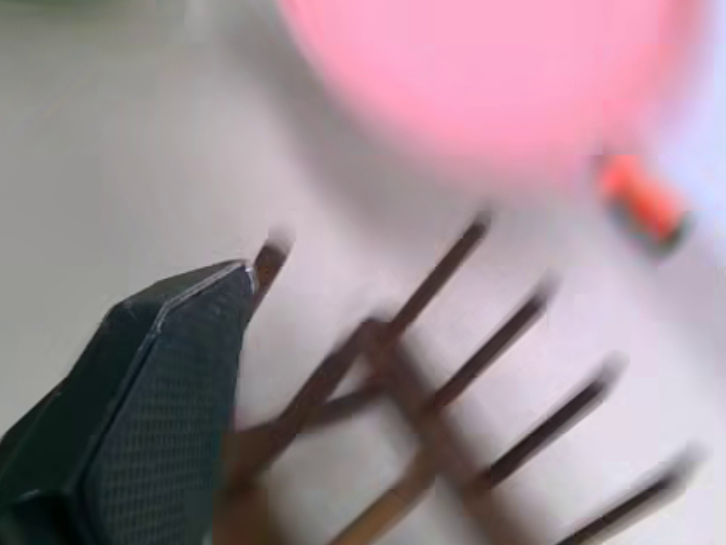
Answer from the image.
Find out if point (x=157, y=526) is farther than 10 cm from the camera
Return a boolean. False
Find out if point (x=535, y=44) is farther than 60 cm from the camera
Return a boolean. False
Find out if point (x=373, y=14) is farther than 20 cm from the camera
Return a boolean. True
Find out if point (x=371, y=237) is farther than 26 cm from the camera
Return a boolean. True
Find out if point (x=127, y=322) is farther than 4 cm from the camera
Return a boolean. True
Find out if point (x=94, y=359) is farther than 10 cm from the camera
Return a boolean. False
